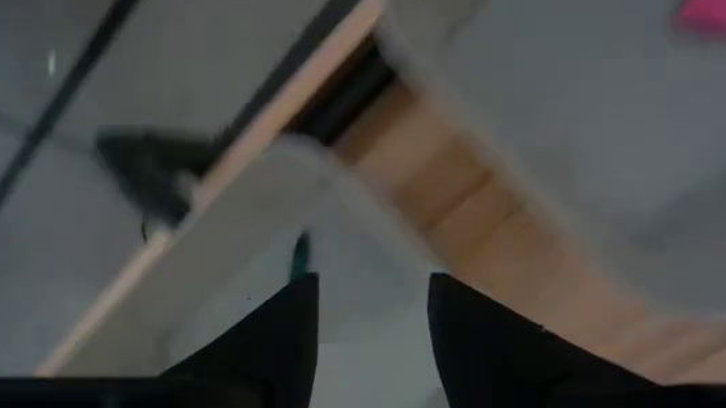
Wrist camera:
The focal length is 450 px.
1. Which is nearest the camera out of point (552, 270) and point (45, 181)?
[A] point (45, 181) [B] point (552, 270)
[B]
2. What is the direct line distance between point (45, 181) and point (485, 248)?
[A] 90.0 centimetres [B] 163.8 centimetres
[B]
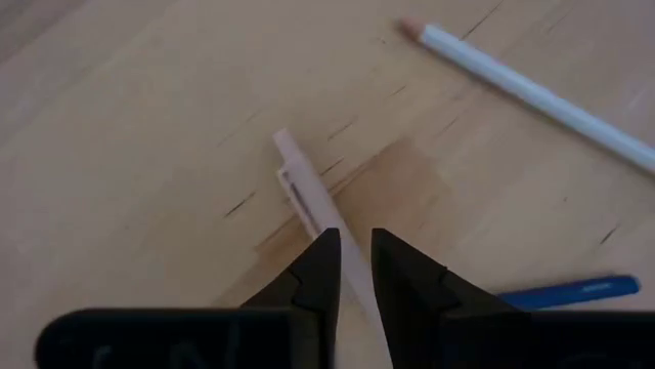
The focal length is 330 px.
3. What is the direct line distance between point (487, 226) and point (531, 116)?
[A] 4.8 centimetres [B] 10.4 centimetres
[A]
